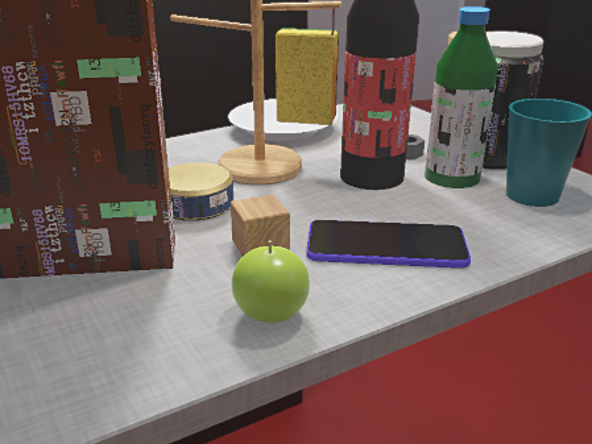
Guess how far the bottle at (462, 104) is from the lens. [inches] 27.8 inches.
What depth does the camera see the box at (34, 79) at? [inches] The camera is 19.5 inches from the box at (34, 79).
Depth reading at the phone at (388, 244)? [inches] Around 24.2 inches.
